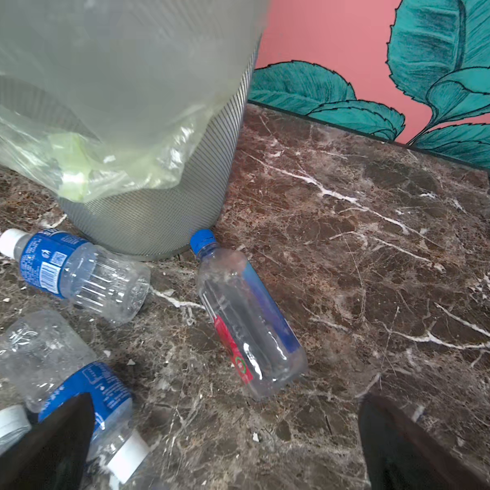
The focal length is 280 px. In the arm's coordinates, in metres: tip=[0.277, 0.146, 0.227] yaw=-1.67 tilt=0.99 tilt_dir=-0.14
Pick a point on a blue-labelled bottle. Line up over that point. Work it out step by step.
Blue-labelled bottle: pixel (264, 348)
Where the gripper would land: (206, 417)
Gap right in the image ~ 0.051 m
Gap up in the image ~ 0.052 m
Image right, in the arm's axes = (cos(yaw), sin(yaw)) = (cos(-1.67), sin(-1.67)) = (-0.099, -0.995)
Image up, in the arm's axes = (-sin(yaw), cos(yaw)) = (0.995, -0.099)
Move = gap right * image right + gap up * image up = 0.051 * (-0.099, -0.995) + 0.052 * (0.995, -0.099) = (0.047, -0.056) m
New position = tip + move = (0.277, 0.146) + (0.047, -0.056) = (0.324, 0.090) m
Length of the move = sqrt(0.047**2 + (-0.056)**2) = 0.073 m
Lined up before moving (within 0.02 m)? 0.073 >= 0.02, so no
